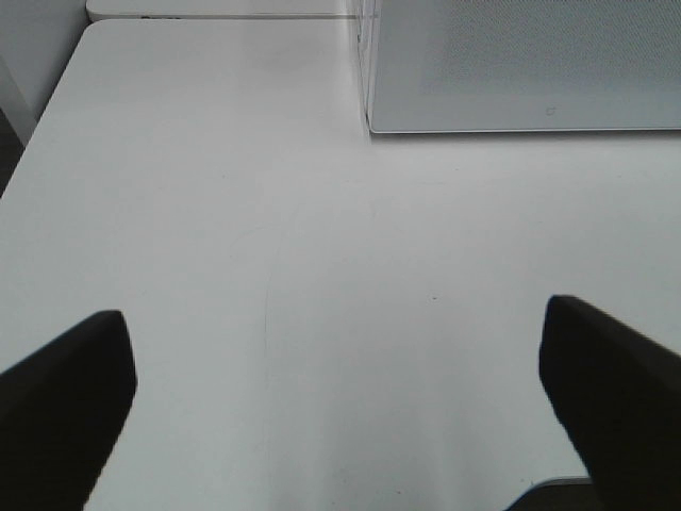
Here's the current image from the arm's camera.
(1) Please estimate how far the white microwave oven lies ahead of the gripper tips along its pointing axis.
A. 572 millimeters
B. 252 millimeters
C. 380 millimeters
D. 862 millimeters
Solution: C.
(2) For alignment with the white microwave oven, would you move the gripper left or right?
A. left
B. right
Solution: B.
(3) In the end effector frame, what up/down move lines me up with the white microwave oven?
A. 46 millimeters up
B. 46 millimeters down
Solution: A.
